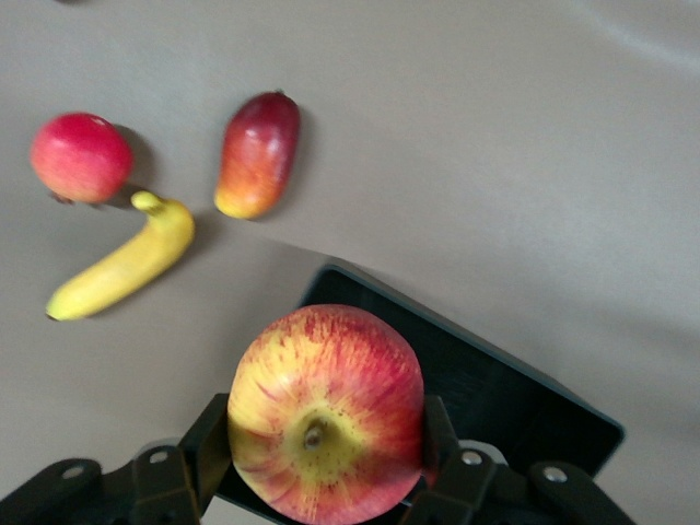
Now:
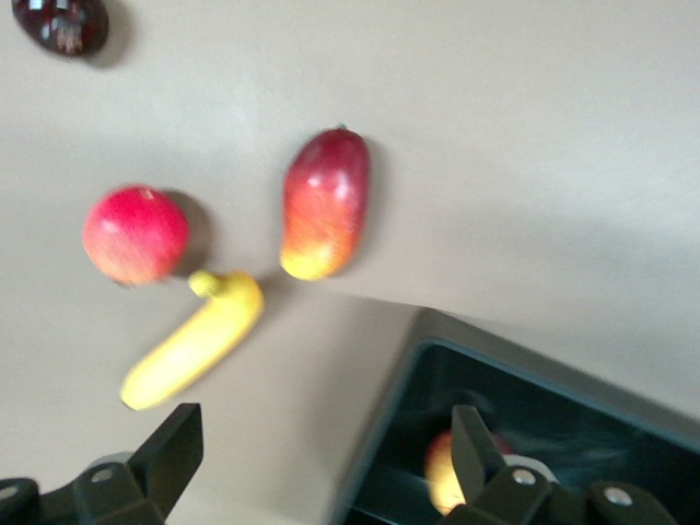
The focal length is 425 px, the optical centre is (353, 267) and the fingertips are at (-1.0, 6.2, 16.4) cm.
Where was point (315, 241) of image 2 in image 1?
[246, 182]
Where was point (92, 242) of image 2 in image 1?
[39, 156]
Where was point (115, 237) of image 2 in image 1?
[62, 154]
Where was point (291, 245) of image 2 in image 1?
[225, 184]
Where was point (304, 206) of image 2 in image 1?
[241, 151]
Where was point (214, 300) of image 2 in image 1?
[150, 221]
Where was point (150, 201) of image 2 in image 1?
[100, 128]
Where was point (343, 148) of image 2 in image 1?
[280, 109]
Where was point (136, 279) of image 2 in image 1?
[77, 196]
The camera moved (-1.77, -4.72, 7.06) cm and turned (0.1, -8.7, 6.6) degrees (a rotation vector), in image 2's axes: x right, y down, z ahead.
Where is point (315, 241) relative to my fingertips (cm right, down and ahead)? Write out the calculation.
Match in image 1: (246, 182)
Lens distortion: small
Without the rotation = (246, 182) rotated by (-0.1, 8.7, -6.6) degrees = (304, 194)
Shift in y = 194 - 241 = -47 px
Pixels from centre = 194 - 267 = -73 px
Depth = (focal length * move down - pixels from centre * move ahead) / shift = (425 * (-4.72) - (-73) * 7.06) / (-47) = (-2006 - (-515.38)) / (-47) = -1490.62 / (-47) = 31.7 cm
Right of the camera = (x - centre x) * depth / focal length = (315 - 353) * 31.7 / 425 = -2.8 cm
Down from the camera = (y - centre y) * depth / focal length = (241 - 267) * 31.7 / 425 = -1.9 cm
From the fingertips = (right, down, depth) - fingertips = (-2.8, -1.9, 31.7) - (-1.0, 6.2, 16.4) = (-1.8, -8.1, 15.3) cm
Would closing now pinch that exact spot? no
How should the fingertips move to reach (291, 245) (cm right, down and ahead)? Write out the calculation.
Match in image 1: (225, 184)
Lens distortion: small
Without the rotation = (225, 184) rotated by (-0.1, 8.7, -6.6) degrees = (284, 199)
Shift in y = 199 - 245 = -46 px
Pixels from centre = 199 - 267 = -68 px
Depth = (focal length * move down - pixels from centre * move ahead) / shift = (425 * (-4.72) - (-68) * 7.06) / (-46) = (-2006 - (-480.08)) / (-46) = -1525.92 / (-46) = 33.2 cm
Right of the camera = (x - centre x) * depth / focal length = (291 - 353) * 33.2 / 425 = -4.8 cm
Down from the camera = (y - centre y) * depth / focal length = (245 - 267) * 33.2 / 425 = -1.7 cm
From the fingertips = (right, down, depth) - fingertips = (-4.8, -1.7, 33.2) - (-1.0, 6.2, 16.4) = (-3.8, -7.9, 16.8) cm
Would closing now pinch that exact spot? no
